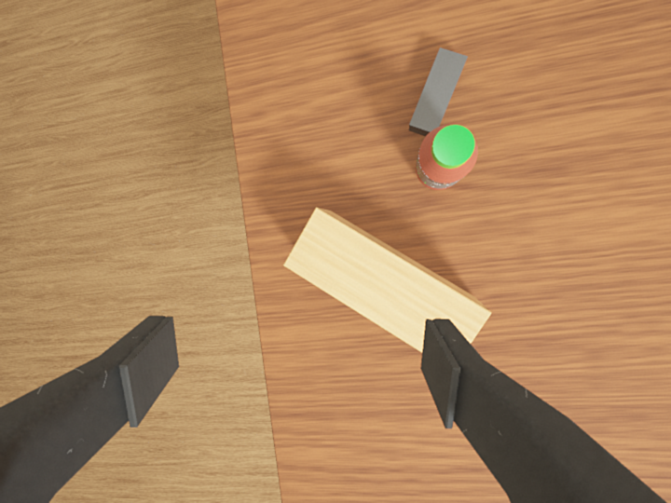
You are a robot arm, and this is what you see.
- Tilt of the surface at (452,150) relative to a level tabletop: 0 degrees
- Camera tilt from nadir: 11 degrees
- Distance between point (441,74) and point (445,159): 11.9 cm
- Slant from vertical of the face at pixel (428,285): 90 degrees
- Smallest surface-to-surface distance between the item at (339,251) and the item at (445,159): 7.1 cm
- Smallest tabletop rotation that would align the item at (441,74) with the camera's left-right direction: 69 degrees
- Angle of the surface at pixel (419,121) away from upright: 89 degrees
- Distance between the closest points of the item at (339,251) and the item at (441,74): 11.1 cm
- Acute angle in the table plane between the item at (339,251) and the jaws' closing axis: 30 degrees
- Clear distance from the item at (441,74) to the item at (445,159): 0.5 cm
